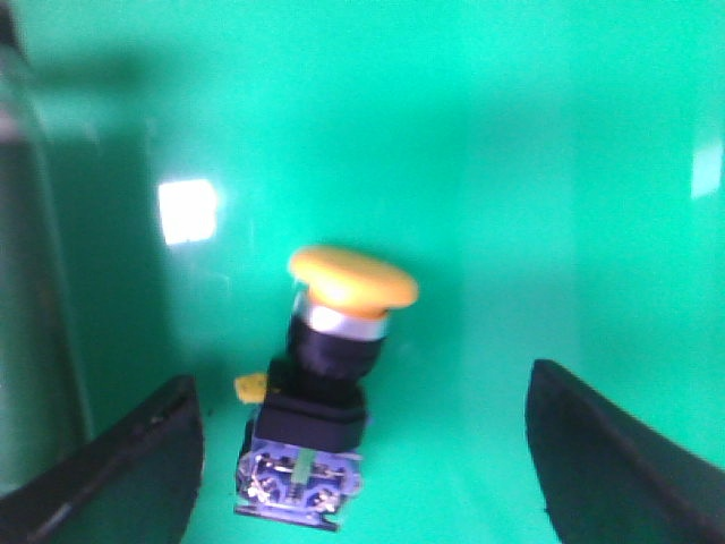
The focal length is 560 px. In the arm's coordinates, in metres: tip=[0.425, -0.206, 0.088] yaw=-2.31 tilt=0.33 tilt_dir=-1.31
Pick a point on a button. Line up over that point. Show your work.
Button: at (330, 375)
Going straight down, the gripper lands at: (347, 364)
Error right in the picture ≈ -0.004 m
Error up in the picture ≈ -0.003 m
Picture right, in the arm's axes = (cos(yaw), sin(yaw)) = (cos(-2.31), sin(-2.31)) = (-0.674, -0.739)
Picture up, in the arm's axes = (-sin(yaw), cos(yaw)) = (0.739, -0.674)
Move = error right × picture right + error up × picture up = -0.004 × (-0.674, -0.739) + (-0.003) × (0.739, -0.674) = (0.000, 0.005) m
Goal = tip + move = (0.425, -0.206) + (0.000, 0.005) = (0.425, -0.201) m
Length of the move = √(0.000² + 0.005²) = 0.005 m
Lined up before moving (within 0.02 m)? 0.005 < 0.02, so yes
